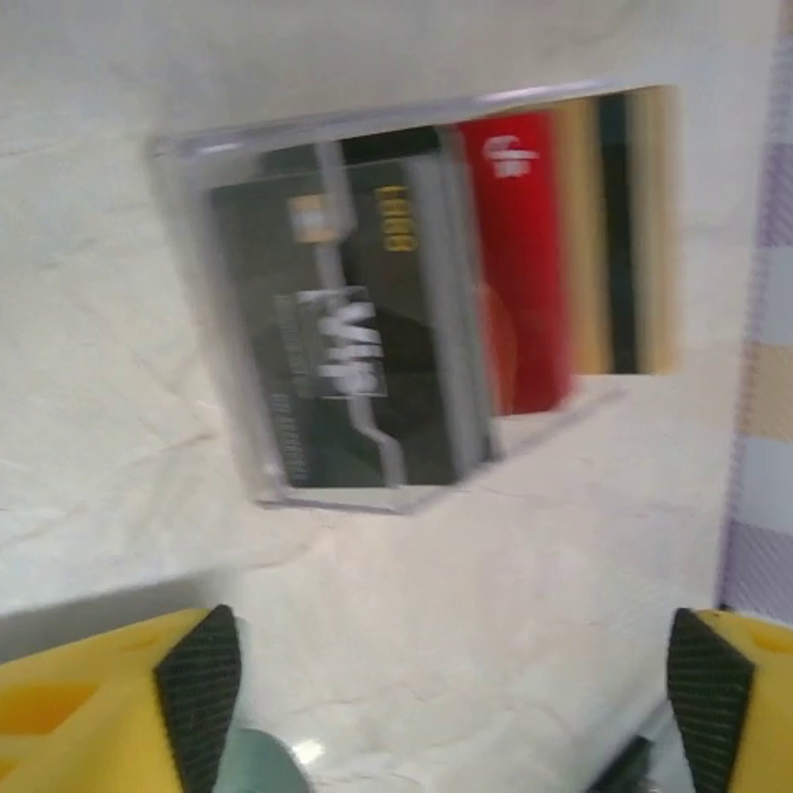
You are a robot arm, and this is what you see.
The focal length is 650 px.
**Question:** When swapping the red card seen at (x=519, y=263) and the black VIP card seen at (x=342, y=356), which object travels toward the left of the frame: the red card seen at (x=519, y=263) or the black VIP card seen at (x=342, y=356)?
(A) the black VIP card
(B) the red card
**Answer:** (B) the red card

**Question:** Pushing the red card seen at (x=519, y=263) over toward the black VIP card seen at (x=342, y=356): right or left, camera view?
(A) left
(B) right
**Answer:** (A) left

